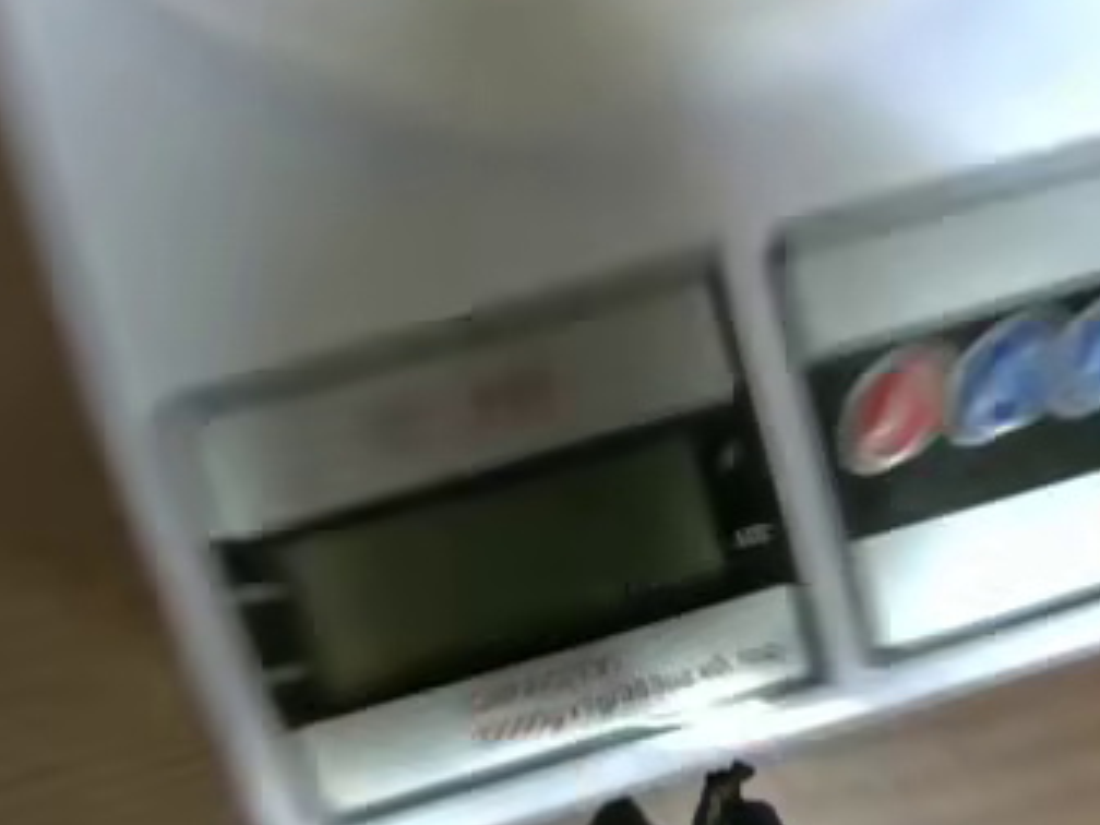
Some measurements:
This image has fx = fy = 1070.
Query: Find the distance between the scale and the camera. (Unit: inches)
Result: 5.0
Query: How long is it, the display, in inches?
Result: 2.0
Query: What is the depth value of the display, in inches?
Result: 5.1
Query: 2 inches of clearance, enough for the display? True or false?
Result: true
